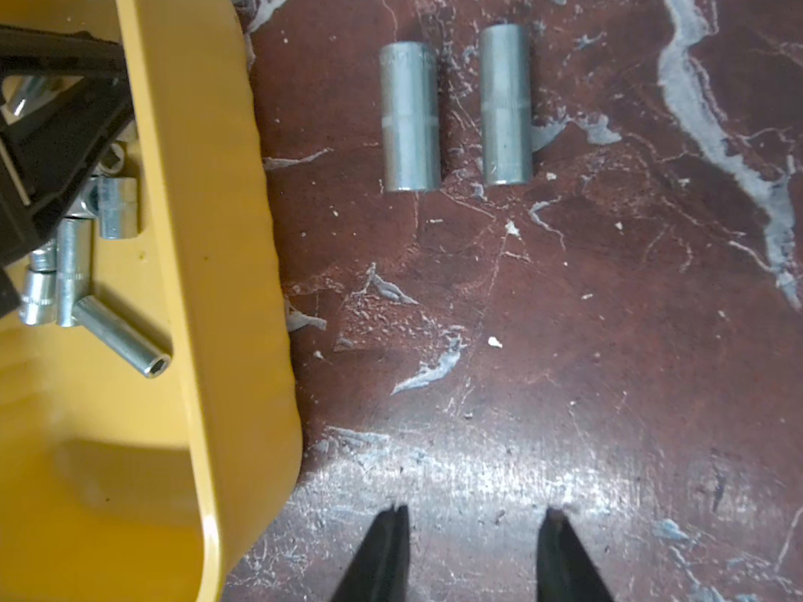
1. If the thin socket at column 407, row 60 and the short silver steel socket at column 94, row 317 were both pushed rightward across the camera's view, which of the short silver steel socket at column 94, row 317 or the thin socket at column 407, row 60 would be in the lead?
the thin socket
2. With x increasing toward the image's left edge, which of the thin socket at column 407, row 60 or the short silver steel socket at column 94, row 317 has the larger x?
the short silver steel socket
